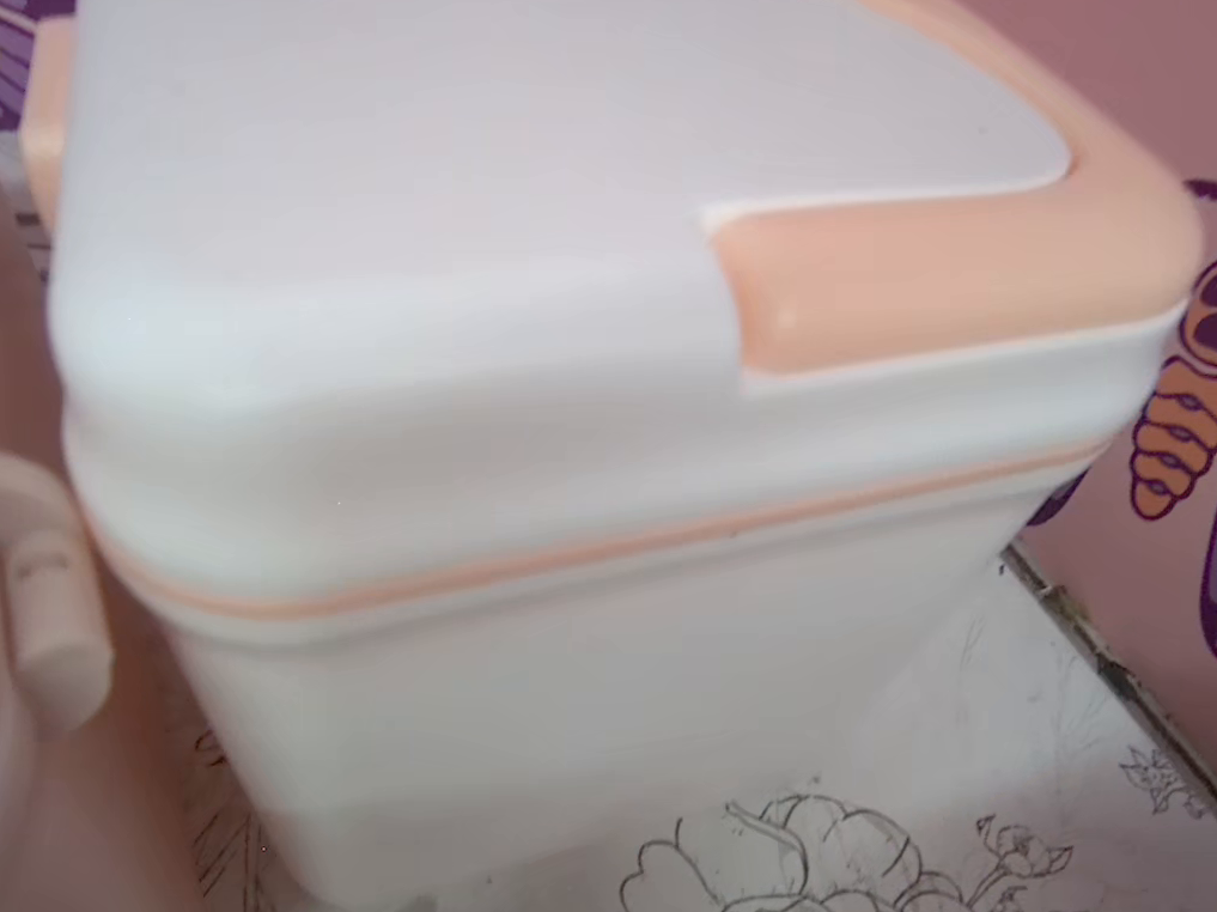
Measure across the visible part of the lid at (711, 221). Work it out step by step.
Actual span ≈ 13.9 cm
Opposite edges: (56, 235), (1194, 211)
Span in the image = sqrt((1194 - 56)^2 + (235 - 211)^2) = 1138 px
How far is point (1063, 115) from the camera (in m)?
0.120
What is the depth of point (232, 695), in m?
0.107
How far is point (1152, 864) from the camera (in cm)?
22.2
